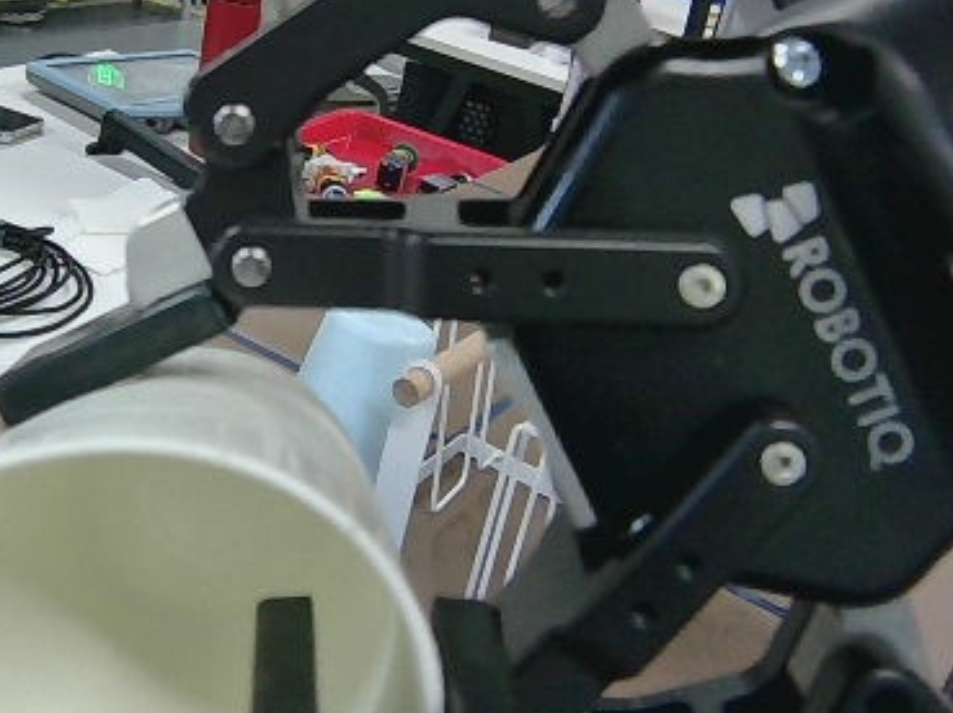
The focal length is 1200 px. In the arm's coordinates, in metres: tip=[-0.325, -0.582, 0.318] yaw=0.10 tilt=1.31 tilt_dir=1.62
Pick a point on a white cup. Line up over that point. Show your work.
White cup: at (45, 610)
Where the gripper would land: (391, 678)
Error right in the picture ≈ -0.052 m
Error up in the picture ≈ 0.037 m
Picture right, in the arm's axes = (cos(yaw), sin(yaw)) = (cos(0.10), sin(0.10)) = (0.995, 0.100)
Picture up, in the arm's axes = (-sin(yaw), cos(yaw)) = (-0.100, 0.995)
Move = error right · picture right + error up · picture up = -0.052 · (0.995, 0.100) + 0.037 · (-0.100, 0.995) = (-0.055, 0.032) m
Goal = tip + move = (-0.325, -0.582) + (-0.055, 0.032) = (-0.380, -0.550) m
Distance to move = √((-0.055)² + 0.032²) = 0.064 m
Already lined up (within 0.02 m)? 0.064 ≥ 0.02, so no
